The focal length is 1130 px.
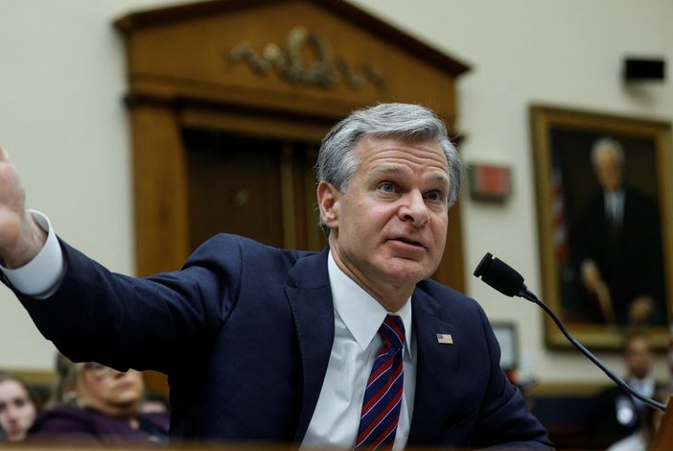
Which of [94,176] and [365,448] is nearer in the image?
[365,448]

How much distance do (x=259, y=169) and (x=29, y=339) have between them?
6.90 ft

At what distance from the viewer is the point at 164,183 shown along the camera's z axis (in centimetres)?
708

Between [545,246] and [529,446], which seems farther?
[545,246]

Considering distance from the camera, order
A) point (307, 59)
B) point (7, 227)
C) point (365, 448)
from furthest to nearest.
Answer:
point (307, 59), point (365, 448), point (7, 227)

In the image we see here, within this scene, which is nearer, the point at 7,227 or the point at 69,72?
the point at 7,227

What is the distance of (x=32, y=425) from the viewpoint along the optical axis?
160 inches

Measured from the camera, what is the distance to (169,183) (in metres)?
7.10

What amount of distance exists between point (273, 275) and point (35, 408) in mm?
2867

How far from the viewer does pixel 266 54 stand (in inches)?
298

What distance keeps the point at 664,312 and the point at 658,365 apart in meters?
0.45

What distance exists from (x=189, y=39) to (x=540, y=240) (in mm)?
3313

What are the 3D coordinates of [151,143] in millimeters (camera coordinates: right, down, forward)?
(-1152, -512, 7052)

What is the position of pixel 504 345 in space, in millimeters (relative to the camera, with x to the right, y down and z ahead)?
(1279, 915, 8613)

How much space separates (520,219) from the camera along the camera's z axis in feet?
29.2

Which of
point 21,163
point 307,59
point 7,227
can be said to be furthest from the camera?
point 307,59

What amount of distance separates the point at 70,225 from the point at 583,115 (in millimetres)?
4538

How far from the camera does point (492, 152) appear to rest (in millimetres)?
8834

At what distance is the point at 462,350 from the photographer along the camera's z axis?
264cm

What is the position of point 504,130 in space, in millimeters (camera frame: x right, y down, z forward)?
(1321, -742, 8907)

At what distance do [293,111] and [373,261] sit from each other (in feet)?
17.1

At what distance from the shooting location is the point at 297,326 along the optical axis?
7.89 feet

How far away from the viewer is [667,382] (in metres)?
9.16
